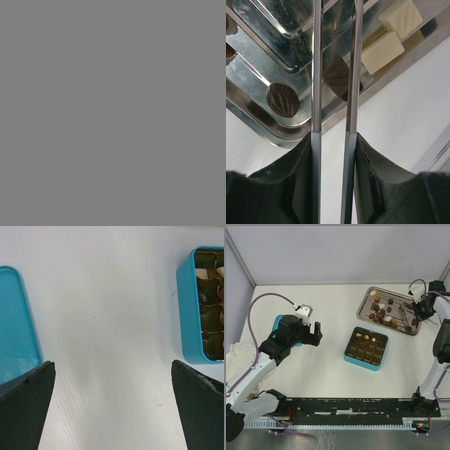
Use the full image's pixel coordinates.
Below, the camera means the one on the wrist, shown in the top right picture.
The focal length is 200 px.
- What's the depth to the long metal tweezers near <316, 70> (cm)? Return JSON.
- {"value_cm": 11.5}
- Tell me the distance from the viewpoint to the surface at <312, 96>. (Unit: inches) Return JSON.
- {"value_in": 4.5}
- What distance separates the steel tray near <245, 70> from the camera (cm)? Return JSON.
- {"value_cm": 18.3}
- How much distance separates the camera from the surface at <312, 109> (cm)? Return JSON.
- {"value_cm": 11.5}
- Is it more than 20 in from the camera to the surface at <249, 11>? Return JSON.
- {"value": false}
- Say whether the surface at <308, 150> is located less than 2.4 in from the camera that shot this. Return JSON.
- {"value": false}
